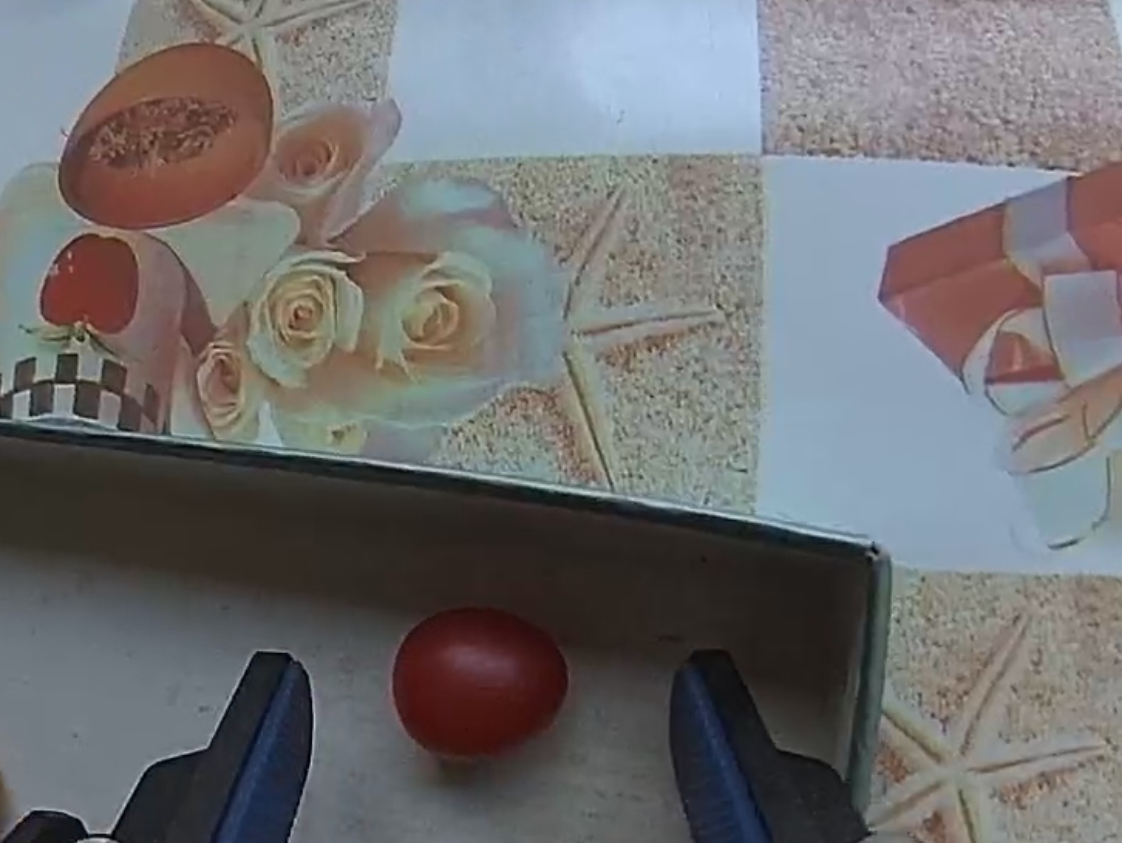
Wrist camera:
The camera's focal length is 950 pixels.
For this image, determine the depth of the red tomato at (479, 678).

~12.6 cm.

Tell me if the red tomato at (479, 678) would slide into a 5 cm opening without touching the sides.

Yes.

